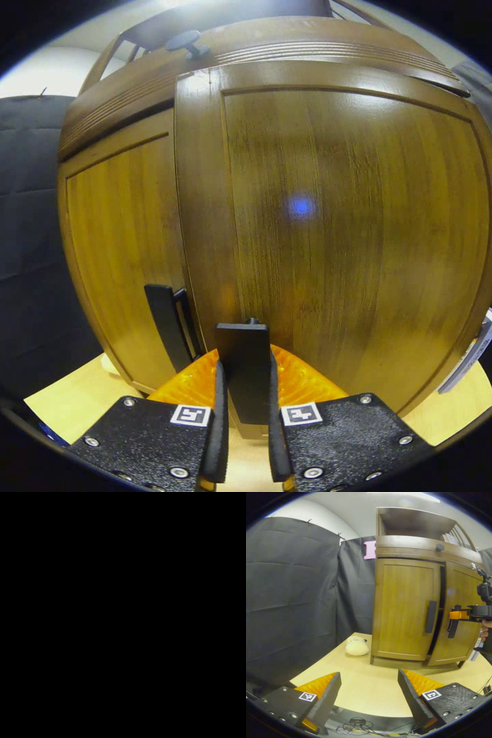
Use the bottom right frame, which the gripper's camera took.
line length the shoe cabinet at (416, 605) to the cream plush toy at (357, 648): 42.3 cm.
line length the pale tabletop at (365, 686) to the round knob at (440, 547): 75.9 cm.
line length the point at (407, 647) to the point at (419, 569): 39.7 cm.
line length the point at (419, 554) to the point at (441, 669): 68.9 cm.
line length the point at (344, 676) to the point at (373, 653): 20.4 cm.
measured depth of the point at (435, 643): 43.6 cm.
